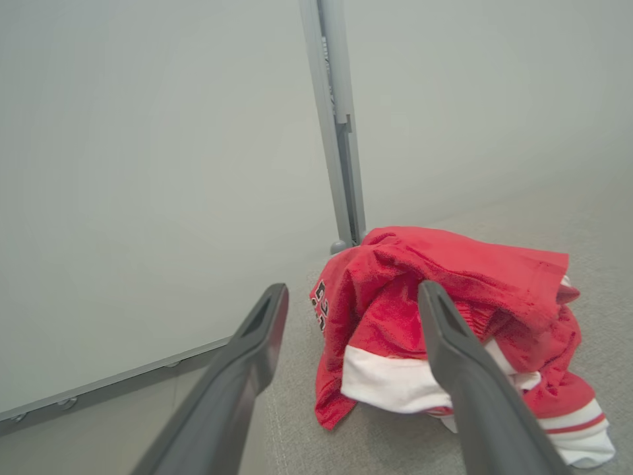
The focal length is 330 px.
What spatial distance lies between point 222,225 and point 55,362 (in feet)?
1.483

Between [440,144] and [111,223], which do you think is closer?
[111,223]

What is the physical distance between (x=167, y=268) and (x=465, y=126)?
2.381ft

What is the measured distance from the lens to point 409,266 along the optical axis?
168 mm

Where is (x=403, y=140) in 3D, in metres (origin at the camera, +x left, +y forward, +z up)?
(-0.195, 0.720, 0.216)

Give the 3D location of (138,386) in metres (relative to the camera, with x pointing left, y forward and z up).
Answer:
(0.435, 0.801, -0.366)

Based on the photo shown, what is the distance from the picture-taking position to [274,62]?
1.972ft

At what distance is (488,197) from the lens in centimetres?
83.6

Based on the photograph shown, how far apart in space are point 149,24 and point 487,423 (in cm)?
66.5

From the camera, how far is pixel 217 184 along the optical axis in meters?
0.650

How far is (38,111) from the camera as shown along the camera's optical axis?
0.536 m

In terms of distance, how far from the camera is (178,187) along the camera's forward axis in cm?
63.4

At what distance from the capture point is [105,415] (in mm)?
740

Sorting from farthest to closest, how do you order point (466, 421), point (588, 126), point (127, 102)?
1. point (588, 126)
2. point (127, 102)
3. point (466, 421)

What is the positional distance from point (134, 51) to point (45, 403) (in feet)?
2.430

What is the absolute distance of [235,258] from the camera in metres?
0.718

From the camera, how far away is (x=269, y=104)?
24.60 inches

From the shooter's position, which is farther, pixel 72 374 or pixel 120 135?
pixel 72 374

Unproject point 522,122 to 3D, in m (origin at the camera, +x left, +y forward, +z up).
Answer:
(-0.509, 0.768, 0.286)

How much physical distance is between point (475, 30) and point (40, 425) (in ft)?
4.241

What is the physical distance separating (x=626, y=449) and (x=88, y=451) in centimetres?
88.3

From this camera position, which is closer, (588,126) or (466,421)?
(466,421)

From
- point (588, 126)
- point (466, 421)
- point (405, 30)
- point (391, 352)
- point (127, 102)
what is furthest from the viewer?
point (588, 126)
